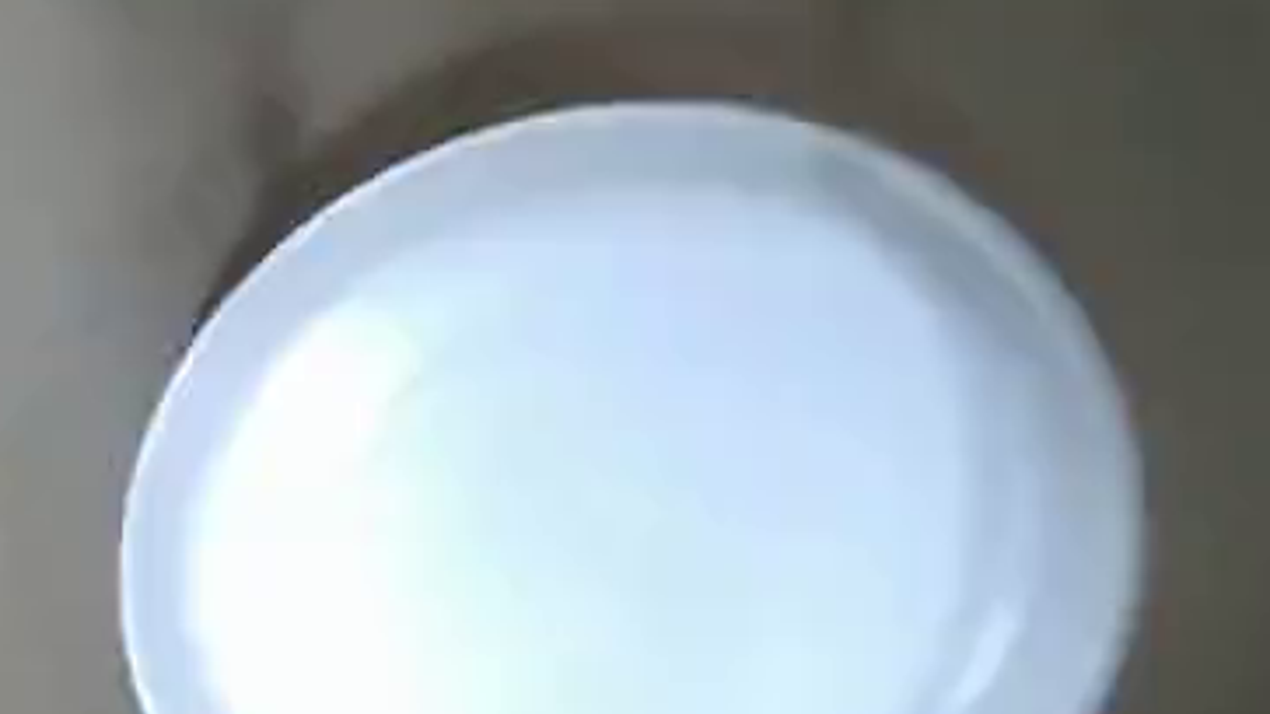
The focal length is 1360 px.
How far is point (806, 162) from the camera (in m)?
0.238
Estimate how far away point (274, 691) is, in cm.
27.3
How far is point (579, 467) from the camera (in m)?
0.260
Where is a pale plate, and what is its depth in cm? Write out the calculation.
Position in the image: (631, 551)
Opposite edges: (120, 554), (1142, 554)
Span in the image = 1142 - 120 = 1022 px
Actual span ~ 19.2 cm
Distance = focal length * actual span / span in the image = 1360 * 19.2 / 1022 = 25.5 cm
